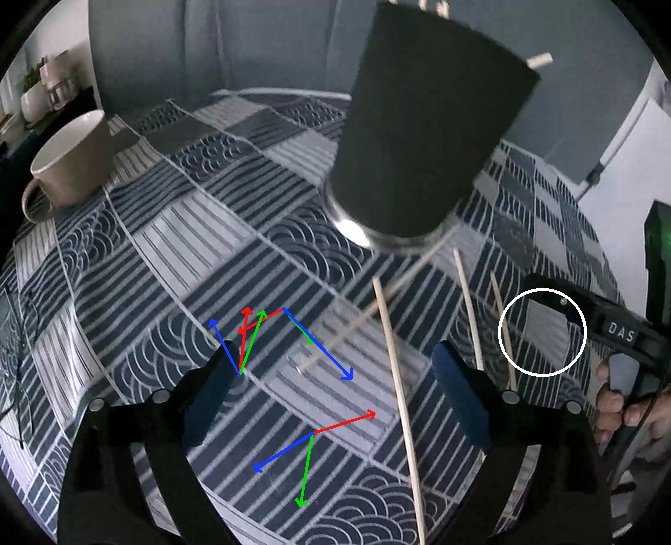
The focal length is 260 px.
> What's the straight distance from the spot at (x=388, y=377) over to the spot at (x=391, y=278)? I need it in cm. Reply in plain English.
Close to 7.3 cm.
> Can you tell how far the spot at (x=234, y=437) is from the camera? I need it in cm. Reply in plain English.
About 11.5 cm.
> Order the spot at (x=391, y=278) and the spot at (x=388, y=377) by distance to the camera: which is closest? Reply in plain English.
The spot at (x=388, y=377), it seems.
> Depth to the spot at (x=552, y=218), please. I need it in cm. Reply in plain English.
Depth: 31.1 cm.
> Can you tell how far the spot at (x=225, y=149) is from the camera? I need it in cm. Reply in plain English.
The depth is 22.8 cm.
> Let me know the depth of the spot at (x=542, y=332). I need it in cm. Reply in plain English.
The spot at (x=542, y=332) sits about 18.9 cm away.
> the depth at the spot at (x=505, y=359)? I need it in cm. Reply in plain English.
Maybe 16.9 cm.
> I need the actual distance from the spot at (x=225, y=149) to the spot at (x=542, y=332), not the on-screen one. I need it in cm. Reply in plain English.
Estimated: 37.1 cm.
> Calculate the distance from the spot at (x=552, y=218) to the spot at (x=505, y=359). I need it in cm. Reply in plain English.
Around 31.4 cm, point to point.
